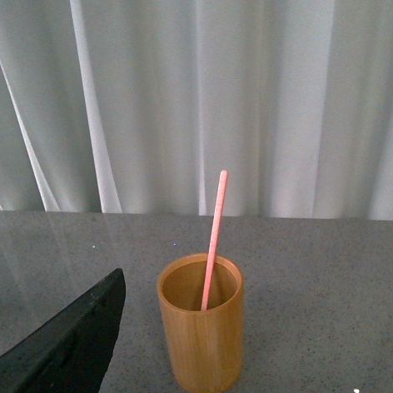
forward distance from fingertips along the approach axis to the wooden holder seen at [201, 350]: 4.8 inches
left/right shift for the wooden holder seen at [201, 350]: left 1.3 inches
